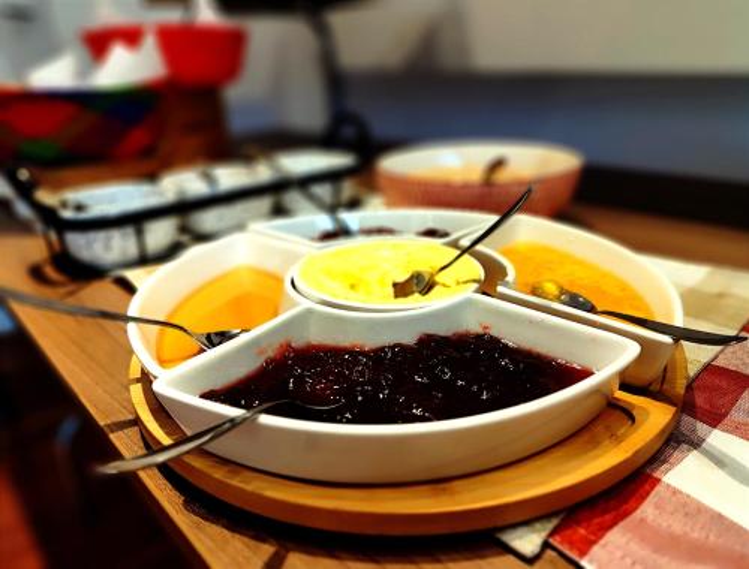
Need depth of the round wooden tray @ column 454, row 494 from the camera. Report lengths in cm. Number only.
43.7

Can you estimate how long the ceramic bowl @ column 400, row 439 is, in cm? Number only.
22.1

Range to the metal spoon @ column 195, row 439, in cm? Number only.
43.3

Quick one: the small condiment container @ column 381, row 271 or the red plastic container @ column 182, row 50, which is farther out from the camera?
red plastic container

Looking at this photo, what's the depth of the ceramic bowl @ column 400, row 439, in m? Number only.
0.424

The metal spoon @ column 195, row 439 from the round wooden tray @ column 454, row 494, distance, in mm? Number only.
127

